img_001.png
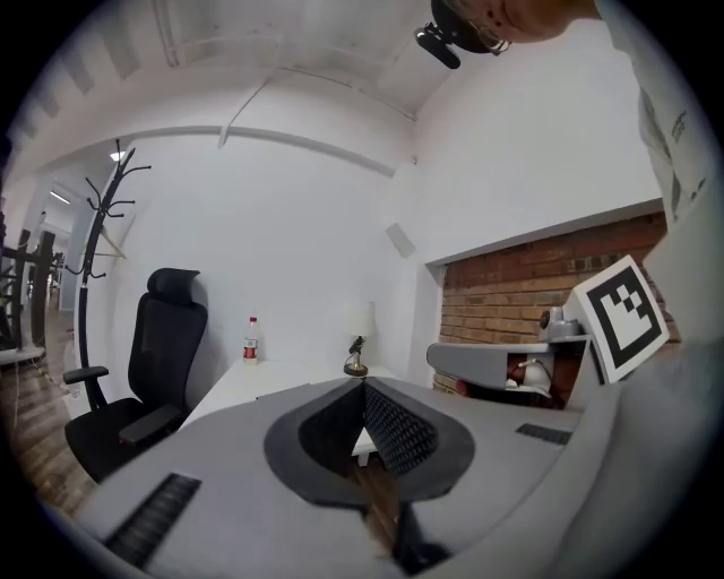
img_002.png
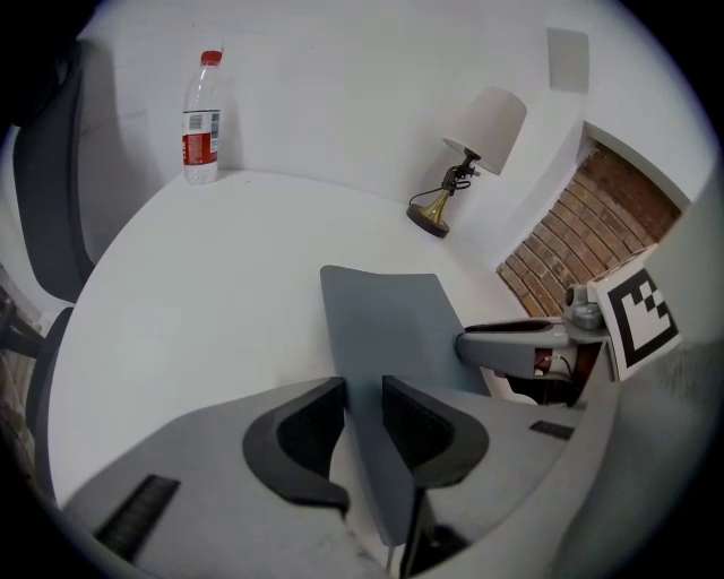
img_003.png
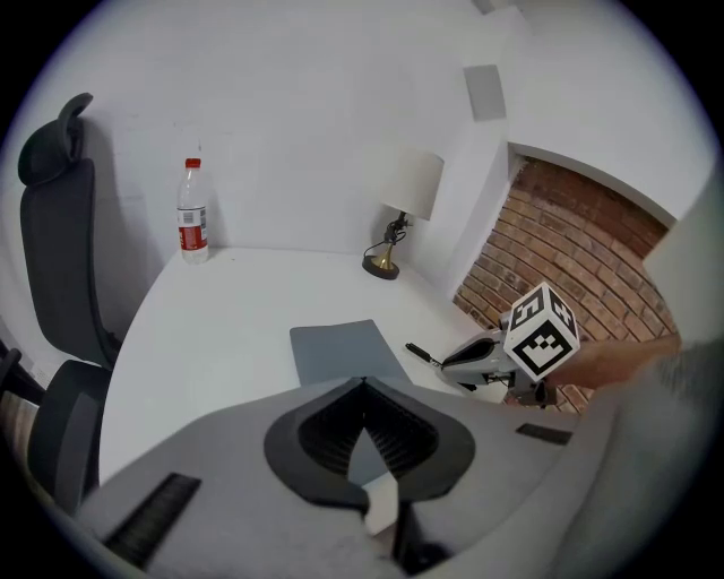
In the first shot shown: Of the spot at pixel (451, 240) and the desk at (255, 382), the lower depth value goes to the desk at (255, 382).
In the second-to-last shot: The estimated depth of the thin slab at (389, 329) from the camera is 5.9 inches.
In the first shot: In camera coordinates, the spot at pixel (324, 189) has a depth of 40.5 inches.
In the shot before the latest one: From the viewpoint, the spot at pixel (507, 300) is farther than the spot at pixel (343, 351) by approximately 9.0 inches.
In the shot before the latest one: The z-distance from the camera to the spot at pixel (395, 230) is 13.2 inches.
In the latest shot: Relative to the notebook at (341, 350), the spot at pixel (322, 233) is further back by 11.1 inches.
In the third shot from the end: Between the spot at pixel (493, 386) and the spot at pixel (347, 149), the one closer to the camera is the spot at pixel (493, 386).
